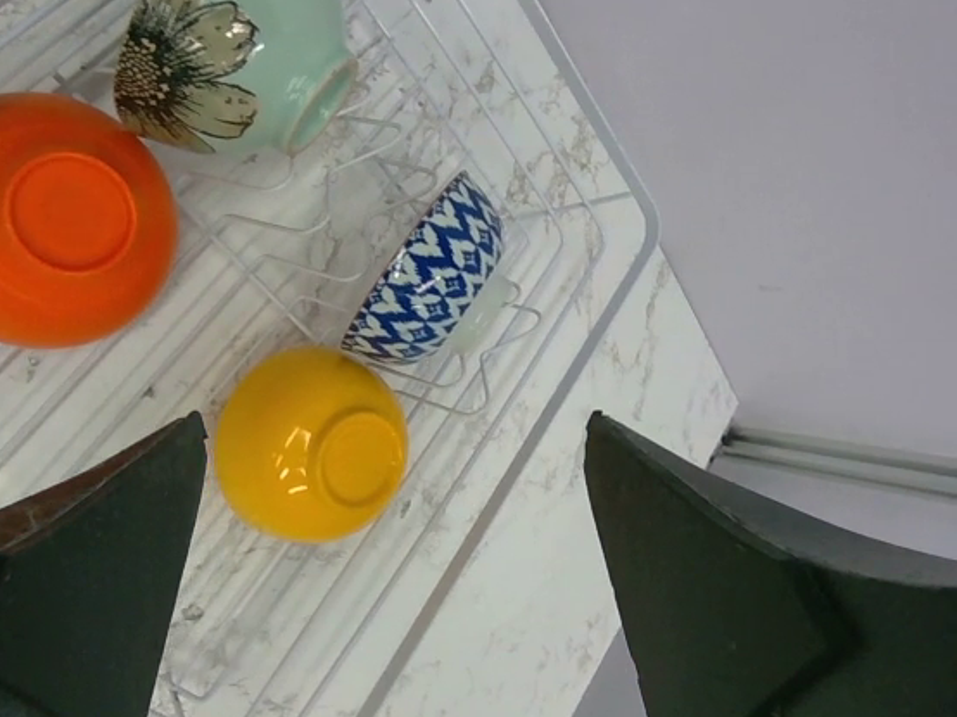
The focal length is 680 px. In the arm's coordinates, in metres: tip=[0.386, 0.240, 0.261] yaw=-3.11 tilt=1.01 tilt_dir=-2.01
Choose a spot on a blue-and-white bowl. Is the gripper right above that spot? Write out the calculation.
Blue-and-white bowl: at (436, 277)
Spot straight below the gripper: (118, 378)
Gap right in the image ~ 0.115 m
Gap up in the image ~ 0.048 m
Image right, in the arm's axes = (cos(yaw), sin(yaw)) = (cos(-3.11), sin(-3.11)) = (-1.000, -0.032)
Image up, in the arm's axes = (-sin(yaw), cos(yaw)) = (0.032, -1.000)
Move = gap right * image right + gap up * image up = 0.115 * (-1.000, -0.032) + 0.048 * (0.032, -1.000) = (-0.113, -0.052) m
Target = tip + move = (0.386, 0.240) + (-0.113, -0.052) = (0.273, 0.188) m
Distance to move = sqrt((-0.113)**2 + (-0.052)**2) = 0.124 m
Lined up (within 0.02 m)? 0.124 >= 0.02, so no
